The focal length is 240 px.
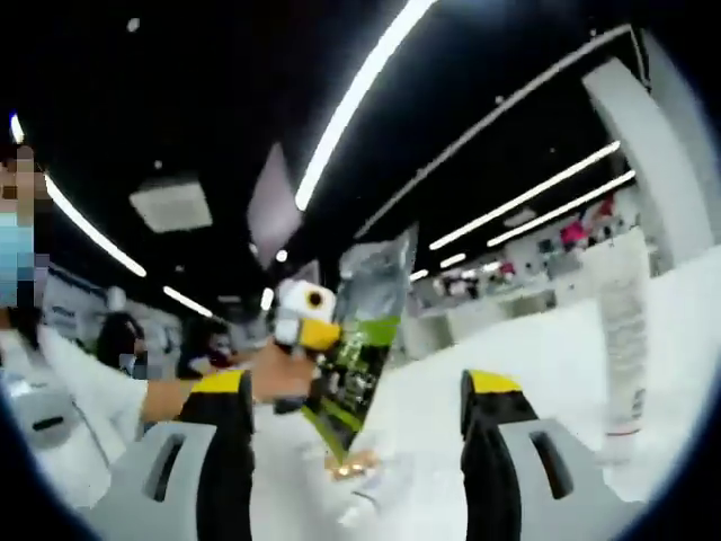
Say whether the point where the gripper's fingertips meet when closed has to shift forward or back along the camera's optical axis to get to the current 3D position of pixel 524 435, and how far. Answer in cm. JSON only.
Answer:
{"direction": "back", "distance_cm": 8.2}

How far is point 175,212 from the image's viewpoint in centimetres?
224.3

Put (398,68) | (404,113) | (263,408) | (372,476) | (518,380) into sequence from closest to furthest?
(372,476) → (518,380) → (263,408) → (398,68) → (404,113)

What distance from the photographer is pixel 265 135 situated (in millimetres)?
1979

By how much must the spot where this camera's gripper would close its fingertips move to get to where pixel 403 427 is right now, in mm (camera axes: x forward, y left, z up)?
(190, -61, -196)

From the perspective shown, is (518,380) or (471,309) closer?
(518,380)

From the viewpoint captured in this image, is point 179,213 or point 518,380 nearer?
point 518,380

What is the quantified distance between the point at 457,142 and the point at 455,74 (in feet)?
3.191

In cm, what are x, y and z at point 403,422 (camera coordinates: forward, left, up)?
(33.9, -7.6, -25.5)

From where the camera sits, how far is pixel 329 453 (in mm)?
266

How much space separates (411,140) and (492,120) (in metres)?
1.044

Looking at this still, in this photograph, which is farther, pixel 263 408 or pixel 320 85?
pixel 320 85

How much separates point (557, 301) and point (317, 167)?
2.787 metres

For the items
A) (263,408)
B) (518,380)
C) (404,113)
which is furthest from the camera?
(404,113)

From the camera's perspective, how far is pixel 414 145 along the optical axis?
268.1cm

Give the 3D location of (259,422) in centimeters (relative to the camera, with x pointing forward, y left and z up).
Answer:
(42.7, 22.3, -34.3)

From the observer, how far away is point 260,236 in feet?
3.657

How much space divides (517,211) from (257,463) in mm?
5239

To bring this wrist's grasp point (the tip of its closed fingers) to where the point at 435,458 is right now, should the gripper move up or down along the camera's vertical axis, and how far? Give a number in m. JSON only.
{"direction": "down", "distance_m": 0.169}

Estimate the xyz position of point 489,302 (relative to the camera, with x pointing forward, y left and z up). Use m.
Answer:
(2.487, -1.529, -0.383)

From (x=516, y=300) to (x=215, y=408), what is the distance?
2.834 meters

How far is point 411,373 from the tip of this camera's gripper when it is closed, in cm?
59.1

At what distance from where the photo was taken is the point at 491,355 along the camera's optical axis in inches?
22.01

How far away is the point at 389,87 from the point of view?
5.896 ft

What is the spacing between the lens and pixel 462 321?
2758 mm

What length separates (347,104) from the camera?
1.616m

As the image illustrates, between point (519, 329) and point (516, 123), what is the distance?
2804mm
